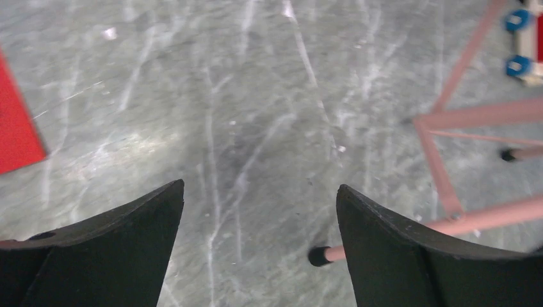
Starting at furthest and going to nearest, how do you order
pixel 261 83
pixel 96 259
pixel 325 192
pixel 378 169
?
1. pixel 378 169
2. pixel 325 192
3. pixel 261 83
4. pixel 96 259

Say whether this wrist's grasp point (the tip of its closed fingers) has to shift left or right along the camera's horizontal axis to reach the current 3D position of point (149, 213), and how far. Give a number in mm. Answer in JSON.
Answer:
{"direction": "left", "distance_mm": 41}

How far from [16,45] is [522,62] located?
0.579 meters

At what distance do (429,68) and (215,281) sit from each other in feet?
1.182

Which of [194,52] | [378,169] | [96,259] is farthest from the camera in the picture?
[378,169]

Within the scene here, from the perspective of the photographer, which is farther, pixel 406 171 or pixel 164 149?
pixel 406 171

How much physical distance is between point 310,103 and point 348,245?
8.05 inches

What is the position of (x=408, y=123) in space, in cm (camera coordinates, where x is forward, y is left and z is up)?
(34.4, -17.2, 4.0)

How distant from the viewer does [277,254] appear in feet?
0.970

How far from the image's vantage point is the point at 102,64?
0.803 ft

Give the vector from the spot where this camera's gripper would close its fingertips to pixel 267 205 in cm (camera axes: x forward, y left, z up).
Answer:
(14.2, -0.2, -3.6)

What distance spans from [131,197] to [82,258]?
0.660ft

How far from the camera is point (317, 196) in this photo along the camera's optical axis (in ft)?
1.013

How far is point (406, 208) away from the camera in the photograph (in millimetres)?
345

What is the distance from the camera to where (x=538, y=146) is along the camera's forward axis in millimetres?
413

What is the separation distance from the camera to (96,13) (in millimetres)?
243

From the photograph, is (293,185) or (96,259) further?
(293,185)

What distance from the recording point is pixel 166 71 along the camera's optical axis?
0.261 m

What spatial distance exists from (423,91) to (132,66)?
1.104ft

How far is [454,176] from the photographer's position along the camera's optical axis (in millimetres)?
367

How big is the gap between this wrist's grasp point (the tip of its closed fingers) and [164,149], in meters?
0.148

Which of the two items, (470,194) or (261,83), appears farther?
(470,194)

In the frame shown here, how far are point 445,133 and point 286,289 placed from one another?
282mm

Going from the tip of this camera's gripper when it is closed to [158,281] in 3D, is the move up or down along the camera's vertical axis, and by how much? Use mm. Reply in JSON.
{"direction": "down", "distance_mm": 36}

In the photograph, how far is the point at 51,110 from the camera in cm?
23.4

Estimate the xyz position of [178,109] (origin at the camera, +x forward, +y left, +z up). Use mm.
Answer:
(264, 89, 44)

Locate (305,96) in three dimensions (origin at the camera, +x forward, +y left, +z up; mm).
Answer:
(303, -38, 64)
